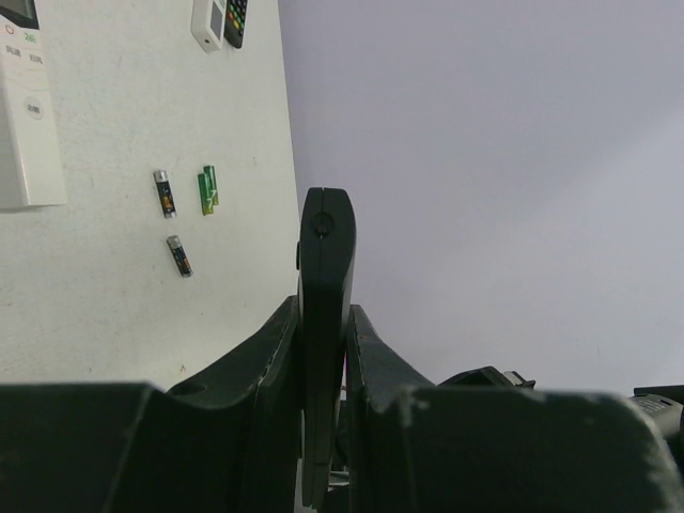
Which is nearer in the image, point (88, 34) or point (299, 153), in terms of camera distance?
point (88, 34)

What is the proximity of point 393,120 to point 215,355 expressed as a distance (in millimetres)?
515

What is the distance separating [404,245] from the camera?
2.566 ft

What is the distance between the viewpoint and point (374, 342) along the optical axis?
0.336 feet

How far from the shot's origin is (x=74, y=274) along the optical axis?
28.1 centimetres

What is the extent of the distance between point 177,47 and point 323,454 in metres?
0.420

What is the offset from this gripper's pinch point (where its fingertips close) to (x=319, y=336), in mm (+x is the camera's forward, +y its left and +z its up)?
(-44, 0, -1)

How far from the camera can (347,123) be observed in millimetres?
765

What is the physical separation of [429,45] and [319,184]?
30.7 centimetres

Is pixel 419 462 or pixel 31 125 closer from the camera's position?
pixel 419 462

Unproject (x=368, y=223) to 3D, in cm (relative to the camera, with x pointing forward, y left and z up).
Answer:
(78.7, -5.3, 7.0)

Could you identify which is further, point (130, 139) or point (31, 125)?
point (130, 139)

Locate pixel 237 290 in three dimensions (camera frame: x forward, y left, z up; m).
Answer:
(0.519, 0.126, -0.035)

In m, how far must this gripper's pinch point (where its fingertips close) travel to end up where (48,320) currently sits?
0.209

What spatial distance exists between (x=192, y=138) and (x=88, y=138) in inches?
5.78

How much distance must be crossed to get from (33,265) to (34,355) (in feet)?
0.177

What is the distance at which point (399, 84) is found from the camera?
73.9cm

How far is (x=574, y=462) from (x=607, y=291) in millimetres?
846

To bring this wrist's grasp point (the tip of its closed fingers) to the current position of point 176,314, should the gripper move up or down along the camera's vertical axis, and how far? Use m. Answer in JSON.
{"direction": "down", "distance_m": 0.033}

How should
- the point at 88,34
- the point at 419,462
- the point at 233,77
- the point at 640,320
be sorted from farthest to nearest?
the point at 640,320, the point at 233,77, the point at 88,34, the point at 419,462

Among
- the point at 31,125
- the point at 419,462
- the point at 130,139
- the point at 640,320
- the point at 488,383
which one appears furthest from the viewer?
the point at 640,320

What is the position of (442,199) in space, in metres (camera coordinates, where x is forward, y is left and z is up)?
(0.757, -0.186, 0.112)

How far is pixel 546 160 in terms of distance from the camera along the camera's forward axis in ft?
2.353

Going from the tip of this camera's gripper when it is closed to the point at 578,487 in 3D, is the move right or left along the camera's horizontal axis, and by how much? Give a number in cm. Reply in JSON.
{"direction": "right", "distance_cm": 2.2}

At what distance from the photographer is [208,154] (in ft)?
1.537

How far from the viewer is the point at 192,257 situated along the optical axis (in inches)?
16.74

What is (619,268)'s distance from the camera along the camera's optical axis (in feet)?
2.395
